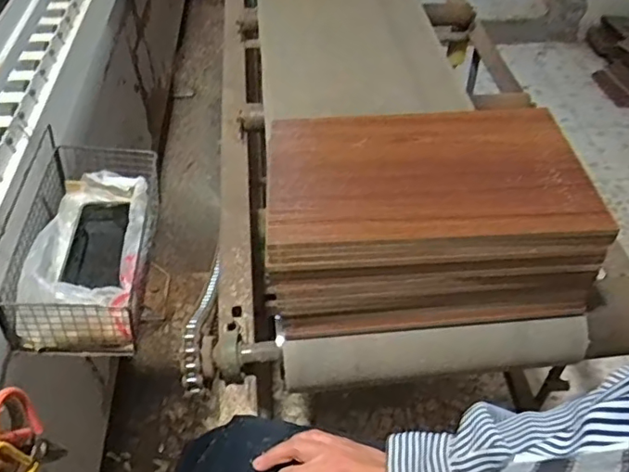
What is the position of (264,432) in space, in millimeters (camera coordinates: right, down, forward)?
(-51, 203, 576)

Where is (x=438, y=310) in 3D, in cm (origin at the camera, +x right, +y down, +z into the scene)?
(15.5, 9.3, 70.0)

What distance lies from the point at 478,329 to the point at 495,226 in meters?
0.161

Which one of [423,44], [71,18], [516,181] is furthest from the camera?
[423,44]

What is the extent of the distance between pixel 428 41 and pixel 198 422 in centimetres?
106.9

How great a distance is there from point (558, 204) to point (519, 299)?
0.130m

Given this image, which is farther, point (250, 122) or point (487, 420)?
point (250, 122)

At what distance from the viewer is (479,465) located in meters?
0.472

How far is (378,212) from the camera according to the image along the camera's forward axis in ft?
2.137

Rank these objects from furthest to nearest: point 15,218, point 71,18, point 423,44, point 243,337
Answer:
point 423,44, point 71,18, point 243,337, point 15,218

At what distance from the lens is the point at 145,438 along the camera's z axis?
133.0 cm

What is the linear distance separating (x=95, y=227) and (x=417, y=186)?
1.578 ft

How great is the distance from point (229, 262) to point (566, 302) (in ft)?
1.655

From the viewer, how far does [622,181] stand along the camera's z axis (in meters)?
2.214

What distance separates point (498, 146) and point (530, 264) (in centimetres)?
17.7

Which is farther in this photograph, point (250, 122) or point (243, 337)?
point (250, 122)

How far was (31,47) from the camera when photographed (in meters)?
0.773

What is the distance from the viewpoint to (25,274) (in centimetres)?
60.5

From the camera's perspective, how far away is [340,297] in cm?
67.2

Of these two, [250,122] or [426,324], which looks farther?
[250,122]

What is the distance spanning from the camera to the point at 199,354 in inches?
28.19

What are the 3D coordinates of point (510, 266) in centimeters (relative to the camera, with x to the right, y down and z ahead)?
(22.9, 3.6, 65.5)

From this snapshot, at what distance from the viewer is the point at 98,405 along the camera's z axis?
46.70 inches
